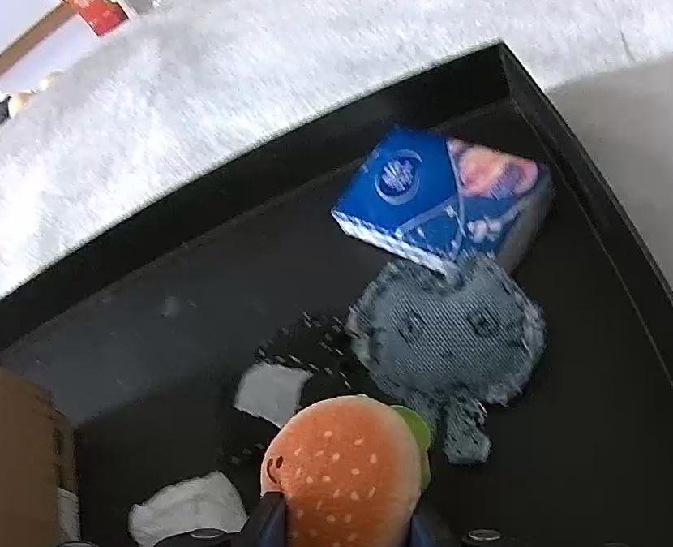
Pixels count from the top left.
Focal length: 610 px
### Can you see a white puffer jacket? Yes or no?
no

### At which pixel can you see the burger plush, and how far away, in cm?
[345, 491], 12 cm

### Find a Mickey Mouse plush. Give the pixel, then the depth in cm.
This image doesn't seem to have a Mickey Mouse plush in it.

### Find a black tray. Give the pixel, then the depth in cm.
[619, 381], 17 cm

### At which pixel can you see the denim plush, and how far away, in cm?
[450, 337], 18 cm

